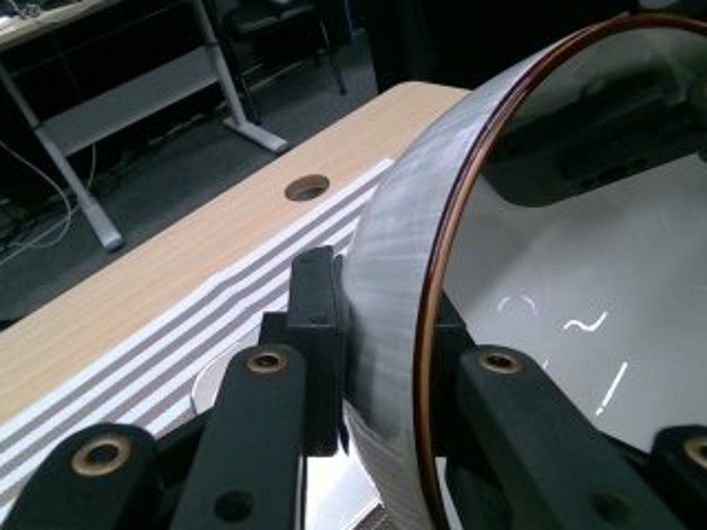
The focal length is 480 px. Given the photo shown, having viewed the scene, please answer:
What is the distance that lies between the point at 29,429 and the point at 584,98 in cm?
40.9

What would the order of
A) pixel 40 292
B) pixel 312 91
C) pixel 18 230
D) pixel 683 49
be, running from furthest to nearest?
pixel 312 91 > pixel 18 230 > pixel 40 292 > pixel 683 49

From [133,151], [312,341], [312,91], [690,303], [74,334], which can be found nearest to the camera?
[312,341]

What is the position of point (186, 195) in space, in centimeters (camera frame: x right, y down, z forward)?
(-66.5, -27.7, 186.0)

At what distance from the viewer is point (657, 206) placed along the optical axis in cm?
15.4

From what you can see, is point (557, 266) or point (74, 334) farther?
point (74, 334)

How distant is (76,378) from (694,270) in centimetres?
40.3

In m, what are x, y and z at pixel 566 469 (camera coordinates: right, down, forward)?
(0.022, 0.022, 0.052)

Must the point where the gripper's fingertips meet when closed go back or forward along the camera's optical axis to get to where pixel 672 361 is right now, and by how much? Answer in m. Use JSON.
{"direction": "forward", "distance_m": 0.030}

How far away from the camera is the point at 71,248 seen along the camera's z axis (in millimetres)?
1717

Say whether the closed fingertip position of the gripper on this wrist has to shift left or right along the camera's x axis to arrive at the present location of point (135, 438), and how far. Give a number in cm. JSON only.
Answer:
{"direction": "left", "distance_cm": 2.7}

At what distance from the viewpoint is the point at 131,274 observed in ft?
1.51

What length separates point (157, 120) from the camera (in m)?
2.21

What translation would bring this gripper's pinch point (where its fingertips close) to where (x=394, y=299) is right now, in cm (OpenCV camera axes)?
(0.6, -0.2, -3.8)

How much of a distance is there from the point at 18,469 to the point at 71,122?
1.74 meters

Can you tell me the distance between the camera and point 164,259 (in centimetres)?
46.8

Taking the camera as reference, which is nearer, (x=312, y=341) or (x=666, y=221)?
(x=312, y=341)

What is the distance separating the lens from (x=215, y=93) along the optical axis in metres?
2.35

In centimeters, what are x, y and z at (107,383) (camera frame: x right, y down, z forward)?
(-19.3, 9.3, 36.0)

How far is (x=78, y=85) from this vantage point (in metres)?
1.72

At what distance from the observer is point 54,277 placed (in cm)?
159.5

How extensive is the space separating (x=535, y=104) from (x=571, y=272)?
63 mm

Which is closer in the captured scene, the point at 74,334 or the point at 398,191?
the point at 398,191

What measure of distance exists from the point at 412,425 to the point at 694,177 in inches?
4.97

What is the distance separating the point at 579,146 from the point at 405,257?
4.5 cm

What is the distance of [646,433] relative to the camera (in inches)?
5.38

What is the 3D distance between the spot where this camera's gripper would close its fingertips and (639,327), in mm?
93
